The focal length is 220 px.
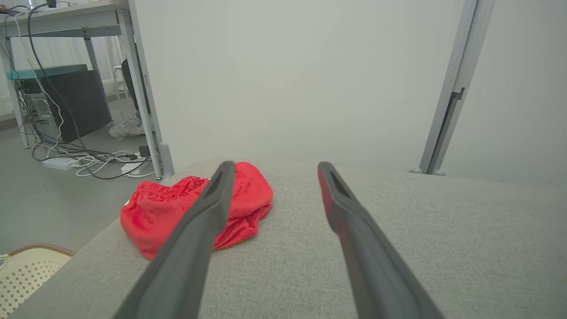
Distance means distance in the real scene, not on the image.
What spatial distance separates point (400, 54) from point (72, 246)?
1234mm

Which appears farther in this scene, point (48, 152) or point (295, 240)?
point (48, 152)

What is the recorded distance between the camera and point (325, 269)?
23.2cm

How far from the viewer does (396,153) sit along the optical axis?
70.3 centimetres

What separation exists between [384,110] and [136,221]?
2.180 ft

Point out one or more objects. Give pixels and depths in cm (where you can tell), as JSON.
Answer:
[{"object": "cream perforated seat", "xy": [26, 275]}, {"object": "dark computer case", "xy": [66, 106], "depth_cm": 147.1}, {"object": "shoe", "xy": [126, 128], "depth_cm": 156.3}, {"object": "crumpled garment", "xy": [164, 212], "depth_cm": 23.8}]

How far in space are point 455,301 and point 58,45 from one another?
2.845 metres

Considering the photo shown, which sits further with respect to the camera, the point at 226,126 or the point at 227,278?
the point at 226,126

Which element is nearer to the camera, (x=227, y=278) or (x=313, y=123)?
(x=227, y=278)

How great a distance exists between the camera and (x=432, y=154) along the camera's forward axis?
690 mm

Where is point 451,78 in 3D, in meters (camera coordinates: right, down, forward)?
(0.465, -0.210, 0.586)

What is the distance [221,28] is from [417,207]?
702mm

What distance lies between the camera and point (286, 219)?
30.1 cm

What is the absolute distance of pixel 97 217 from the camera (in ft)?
2.873

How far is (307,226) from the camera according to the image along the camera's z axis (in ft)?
0.948

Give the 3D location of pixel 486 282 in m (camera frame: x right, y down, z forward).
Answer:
(0.207, 0.131, 0.210)

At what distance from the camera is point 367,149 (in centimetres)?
71.9

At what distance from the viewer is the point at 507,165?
2.098ft
